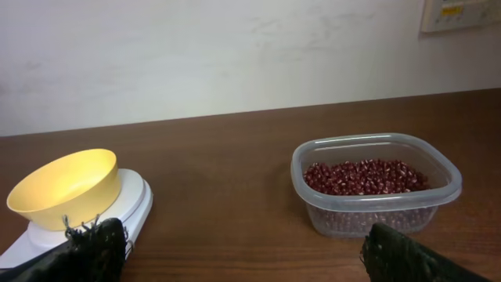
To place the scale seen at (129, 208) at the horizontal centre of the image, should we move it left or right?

Right

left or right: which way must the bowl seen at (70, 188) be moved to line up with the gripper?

Right

